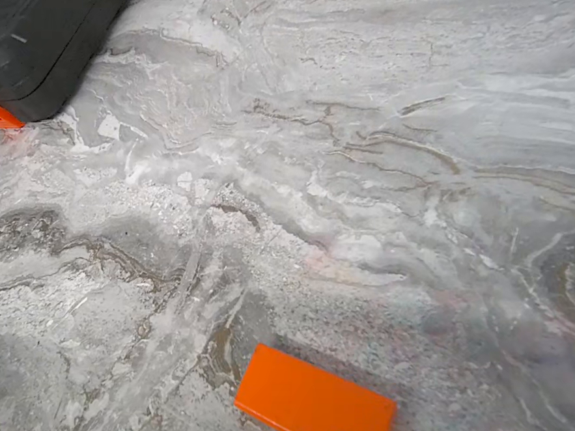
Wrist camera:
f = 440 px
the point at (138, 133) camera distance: 13.4 inches
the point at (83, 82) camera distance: 16.2 inches
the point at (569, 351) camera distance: 7.9 inches
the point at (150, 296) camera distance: 10.0 inches
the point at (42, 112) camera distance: 14.7 inches
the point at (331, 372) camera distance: 8.2 inches
